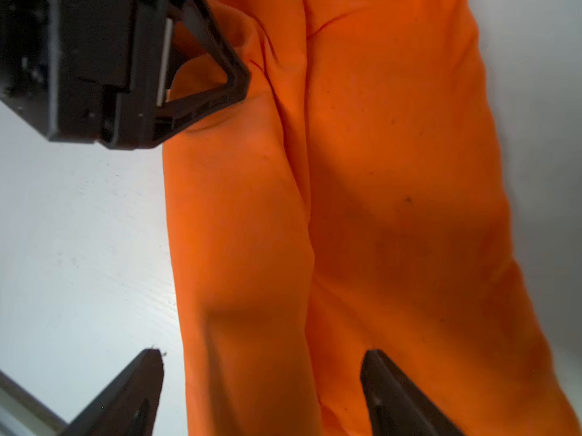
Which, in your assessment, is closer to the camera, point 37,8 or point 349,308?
point 37,8

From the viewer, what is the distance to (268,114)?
0.144m

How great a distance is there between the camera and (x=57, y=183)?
19.2cm

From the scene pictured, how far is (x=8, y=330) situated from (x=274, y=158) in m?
0.254

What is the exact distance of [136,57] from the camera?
0.252 ft

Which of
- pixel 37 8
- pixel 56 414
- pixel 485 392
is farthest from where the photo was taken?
pixel 56 414

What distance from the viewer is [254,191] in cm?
12.9

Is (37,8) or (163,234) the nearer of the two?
(37,8)

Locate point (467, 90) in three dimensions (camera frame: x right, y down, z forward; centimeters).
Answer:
(10.1, -6.9, 16.8)

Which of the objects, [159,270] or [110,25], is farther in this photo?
[159,270]

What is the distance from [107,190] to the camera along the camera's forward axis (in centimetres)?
18.9

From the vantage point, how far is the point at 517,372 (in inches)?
6.52

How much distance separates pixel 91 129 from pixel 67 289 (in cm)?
17.7

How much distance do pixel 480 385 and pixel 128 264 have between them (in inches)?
9.11

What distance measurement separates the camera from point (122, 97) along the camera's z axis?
78mm

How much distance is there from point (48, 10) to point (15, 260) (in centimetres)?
22.2

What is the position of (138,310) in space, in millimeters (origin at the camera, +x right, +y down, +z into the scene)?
(-112, 63, 187)

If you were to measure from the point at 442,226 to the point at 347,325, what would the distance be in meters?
0.080

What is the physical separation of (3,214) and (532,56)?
388mm

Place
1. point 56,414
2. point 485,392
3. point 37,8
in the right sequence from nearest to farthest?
point 37,8 < point 485,392 < point 56,414

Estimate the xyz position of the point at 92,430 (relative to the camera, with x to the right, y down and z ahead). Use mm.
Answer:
(-45, 44, 57)

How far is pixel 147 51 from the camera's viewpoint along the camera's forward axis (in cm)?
7.9

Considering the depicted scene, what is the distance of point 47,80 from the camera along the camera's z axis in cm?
7.0
